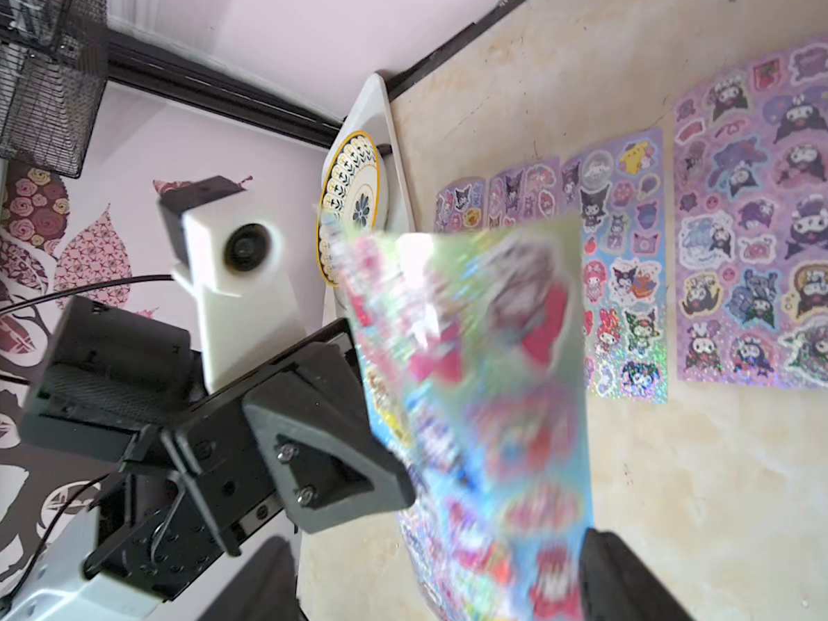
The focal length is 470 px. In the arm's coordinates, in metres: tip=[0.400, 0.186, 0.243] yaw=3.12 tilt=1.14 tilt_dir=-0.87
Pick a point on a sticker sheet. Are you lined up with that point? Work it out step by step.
Sticker sheet: at (763, 200)
Spot straight below the gripper: (573, 539)
Gap right in the image ≈ -0.003 m
Gap up in the image ≈ 0.140 m
Image right, in the arm's axes = (cos(yaw), sin(yaw)) = (cos(3.12), sin(3.12)) = (-1.000, 0.022)
Image up, in the arm's axes = (-sin(yaw), cos(yaw)) = (-0.022, -1.000)
Move = gap right * image right + gap up * image up = -0.003 * (-1.000, 0.022) + 0.140 * (-0.022, -1.000) = (0.000, -0.140) m
Goal = tip + move = (0.400, 0.186) + (0.000, -0.140) = (0.400, 0.046) m
Distance to move = sqrt(0.000^2 + (-0.140)^2) = 0.140 m
Lined up (within 0.02 m)? 0.140 >= 0.02, so no
